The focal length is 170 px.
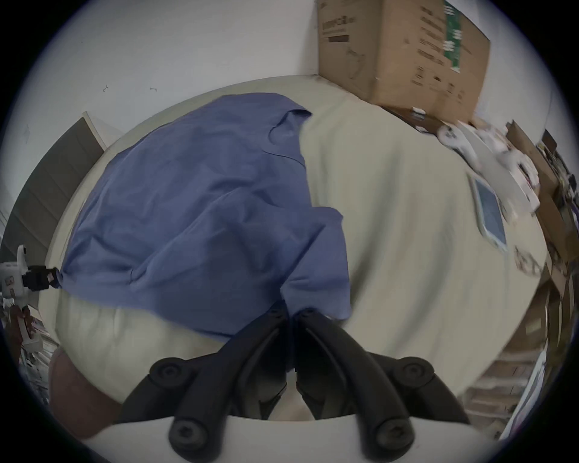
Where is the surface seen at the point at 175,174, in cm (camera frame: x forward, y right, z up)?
(19.5, -15.7, 7.9)

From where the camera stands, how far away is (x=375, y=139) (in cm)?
23.7

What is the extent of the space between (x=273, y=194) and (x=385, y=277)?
0.135 metres

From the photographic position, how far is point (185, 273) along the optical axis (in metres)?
0.136

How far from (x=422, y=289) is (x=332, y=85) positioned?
0.711m

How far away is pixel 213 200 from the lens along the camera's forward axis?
0.173 m

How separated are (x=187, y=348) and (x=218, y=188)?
16.8 cm

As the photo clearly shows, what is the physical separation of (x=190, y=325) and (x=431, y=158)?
0.403m

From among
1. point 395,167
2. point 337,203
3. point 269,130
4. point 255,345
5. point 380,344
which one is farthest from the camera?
point 269,130

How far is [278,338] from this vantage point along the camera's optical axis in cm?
7.6

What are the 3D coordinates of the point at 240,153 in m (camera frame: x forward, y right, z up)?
(0.210, -0.066, 0.106)

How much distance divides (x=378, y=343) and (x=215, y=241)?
161mm

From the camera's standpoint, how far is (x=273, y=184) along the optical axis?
183 mm

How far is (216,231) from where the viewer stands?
5.94 inches

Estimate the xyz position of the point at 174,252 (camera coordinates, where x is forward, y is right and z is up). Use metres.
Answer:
(0.142, -0.112, -0.020)

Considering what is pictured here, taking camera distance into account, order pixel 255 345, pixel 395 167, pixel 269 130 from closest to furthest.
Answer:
1. pixel 255 345
2. pixel 395 167
3. pixel 269 130

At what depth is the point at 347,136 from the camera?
240 millimetres

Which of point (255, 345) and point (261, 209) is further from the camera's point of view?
point (261, 209)

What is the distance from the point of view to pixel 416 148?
0.226 m

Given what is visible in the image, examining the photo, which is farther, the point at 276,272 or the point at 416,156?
the point at 416,156

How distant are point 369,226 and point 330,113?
283mm

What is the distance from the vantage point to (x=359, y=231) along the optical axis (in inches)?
5.93

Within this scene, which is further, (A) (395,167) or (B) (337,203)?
(A) (395,167)
